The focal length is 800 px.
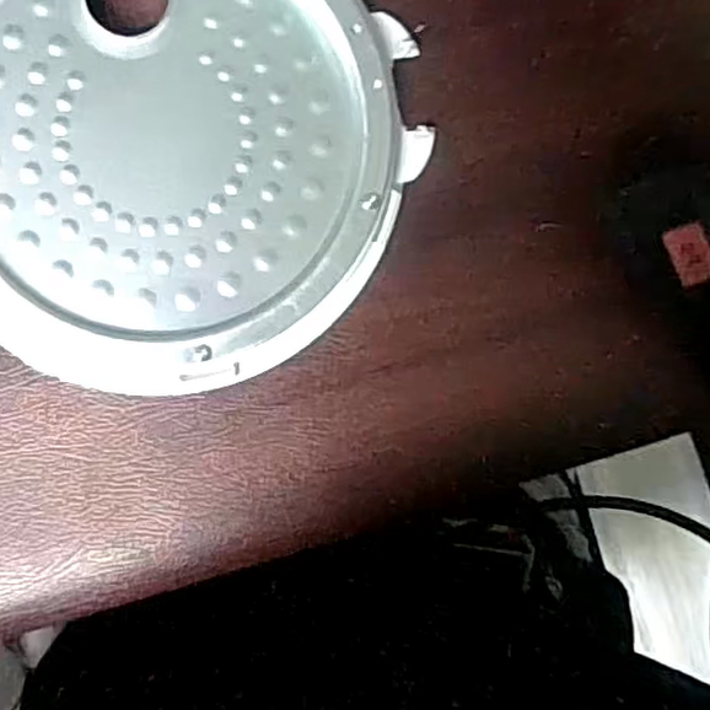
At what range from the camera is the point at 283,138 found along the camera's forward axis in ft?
1.065

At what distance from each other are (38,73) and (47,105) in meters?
0.013

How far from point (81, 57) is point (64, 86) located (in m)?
0.014

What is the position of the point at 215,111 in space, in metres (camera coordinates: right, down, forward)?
(-0.060, -0.100, 0.319)

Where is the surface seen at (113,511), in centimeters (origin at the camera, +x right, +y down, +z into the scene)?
(-10.6, 6.7, 33.3)

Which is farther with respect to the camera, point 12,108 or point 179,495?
point 179,495

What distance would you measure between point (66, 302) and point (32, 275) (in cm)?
1.7

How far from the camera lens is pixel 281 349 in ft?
1.104

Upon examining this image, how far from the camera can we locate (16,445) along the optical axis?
32.6 cm

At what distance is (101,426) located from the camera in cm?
33.2

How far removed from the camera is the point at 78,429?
1.083 ft

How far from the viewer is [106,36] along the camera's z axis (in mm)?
308

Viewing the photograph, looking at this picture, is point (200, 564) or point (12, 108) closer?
point (12, 108)

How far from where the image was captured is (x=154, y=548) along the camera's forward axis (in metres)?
0.335

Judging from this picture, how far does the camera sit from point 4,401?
32.4 cm

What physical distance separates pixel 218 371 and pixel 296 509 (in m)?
0.068

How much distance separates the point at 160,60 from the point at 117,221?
68mm

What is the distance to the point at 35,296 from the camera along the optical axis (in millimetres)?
300

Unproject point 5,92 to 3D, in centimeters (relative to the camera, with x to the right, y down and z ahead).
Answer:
(-14.2, -10.6, 29.8)

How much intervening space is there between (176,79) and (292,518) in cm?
18.9
